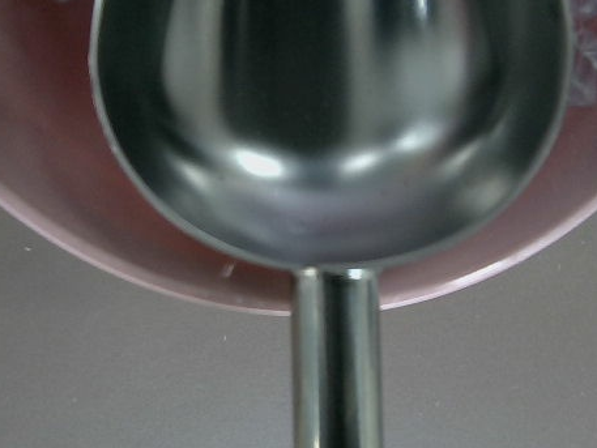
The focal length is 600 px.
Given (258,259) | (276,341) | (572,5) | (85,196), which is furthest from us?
(276,341)

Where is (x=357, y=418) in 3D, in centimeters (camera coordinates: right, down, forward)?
(1.0, 3.2, 10.1)

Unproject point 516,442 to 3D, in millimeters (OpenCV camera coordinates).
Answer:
(99, 99, 278)

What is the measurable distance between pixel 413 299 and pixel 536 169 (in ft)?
0.124

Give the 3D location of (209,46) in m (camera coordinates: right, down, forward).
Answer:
(-0.018, -0.036, 0.122)

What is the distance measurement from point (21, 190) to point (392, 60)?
0.080 m

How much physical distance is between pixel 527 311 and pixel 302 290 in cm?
18.2

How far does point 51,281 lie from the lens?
22.1 cm

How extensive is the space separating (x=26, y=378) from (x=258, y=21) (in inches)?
6.86

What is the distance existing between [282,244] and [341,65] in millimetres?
38

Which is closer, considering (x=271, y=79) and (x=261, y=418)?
(x=271, y=79)

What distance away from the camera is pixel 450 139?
0.122m

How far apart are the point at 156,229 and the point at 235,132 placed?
35mm

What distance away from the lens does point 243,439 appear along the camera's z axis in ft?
0.826

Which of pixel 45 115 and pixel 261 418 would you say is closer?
pixel 45 115

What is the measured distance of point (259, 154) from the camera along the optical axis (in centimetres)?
12.0

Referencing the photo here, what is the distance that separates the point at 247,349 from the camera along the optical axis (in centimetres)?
24.2

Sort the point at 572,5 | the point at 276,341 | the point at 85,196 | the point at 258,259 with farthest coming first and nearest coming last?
the point at 276,341, the point at 572,5, the point at 85,196, the point at 258,259

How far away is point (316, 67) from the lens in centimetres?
12.2

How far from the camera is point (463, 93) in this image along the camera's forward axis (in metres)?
0.123

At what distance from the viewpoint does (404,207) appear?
4.68 inches

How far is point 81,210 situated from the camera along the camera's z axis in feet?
0.435

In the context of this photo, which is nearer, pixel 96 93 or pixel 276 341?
pixel 96 93
